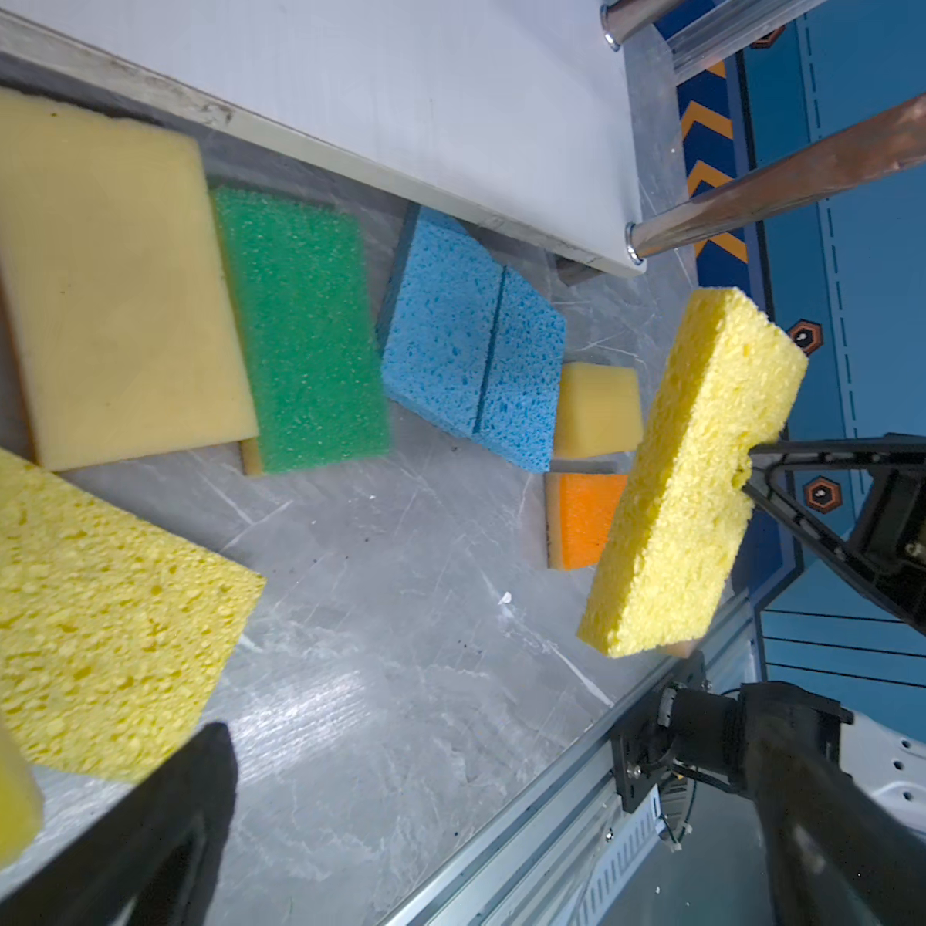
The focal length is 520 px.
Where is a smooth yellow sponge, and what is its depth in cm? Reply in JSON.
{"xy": [736, 368], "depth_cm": 18.1}
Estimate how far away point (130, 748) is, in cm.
18.0
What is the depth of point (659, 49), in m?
0.68
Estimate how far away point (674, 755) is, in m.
0.47
